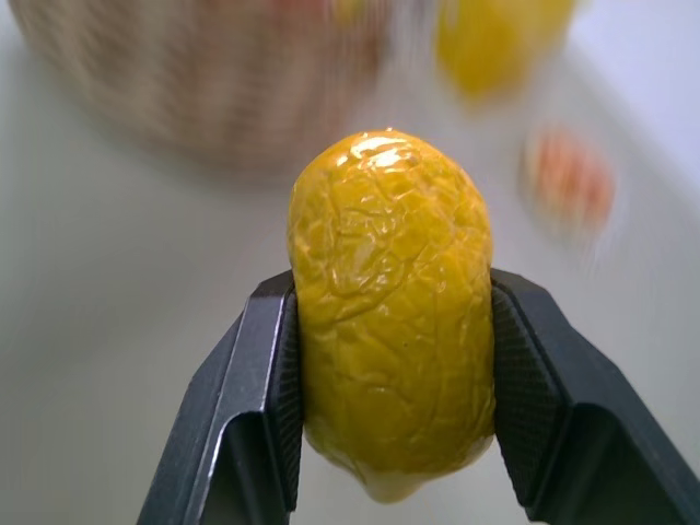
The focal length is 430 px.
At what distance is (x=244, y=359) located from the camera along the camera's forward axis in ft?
0.208

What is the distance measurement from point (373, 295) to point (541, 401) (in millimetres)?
29

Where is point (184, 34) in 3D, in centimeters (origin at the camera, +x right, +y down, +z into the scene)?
(-6.1, -8.6, 16.2)

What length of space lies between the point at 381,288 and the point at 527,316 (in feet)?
0.077

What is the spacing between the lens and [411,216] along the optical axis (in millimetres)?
74

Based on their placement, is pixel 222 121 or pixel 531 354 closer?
pixel 531 354

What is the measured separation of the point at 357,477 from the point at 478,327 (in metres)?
0.034

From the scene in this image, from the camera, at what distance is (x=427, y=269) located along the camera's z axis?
0.071m

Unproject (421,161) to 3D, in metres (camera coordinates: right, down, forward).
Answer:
(0.014, -0.019, 0.081)

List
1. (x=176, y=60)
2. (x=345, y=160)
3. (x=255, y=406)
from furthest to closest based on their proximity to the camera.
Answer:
(x=176, y=60), (x=345, y=160), (x=255, y=406)

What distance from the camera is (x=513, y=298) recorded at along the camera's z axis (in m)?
0.073

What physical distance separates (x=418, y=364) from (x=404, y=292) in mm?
12

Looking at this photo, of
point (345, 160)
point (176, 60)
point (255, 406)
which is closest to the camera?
point (255, 406)

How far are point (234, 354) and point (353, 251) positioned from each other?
25mm

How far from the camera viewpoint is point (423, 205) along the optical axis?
0.075 m

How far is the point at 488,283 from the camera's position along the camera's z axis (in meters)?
0.078

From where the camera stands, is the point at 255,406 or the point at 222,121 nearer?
the point at 255,406

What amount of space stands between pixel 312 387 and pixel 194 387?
20 mm

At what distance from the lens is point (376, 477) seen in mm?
72

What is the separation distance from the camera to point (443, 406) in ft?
0.227

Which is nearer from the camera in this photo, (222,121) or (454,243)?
(454,243)

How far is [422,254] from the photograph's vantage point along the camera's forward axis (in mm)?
72

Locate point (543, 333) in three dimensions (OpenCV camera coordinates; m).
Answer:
(0.030, 0.011, 0.065)
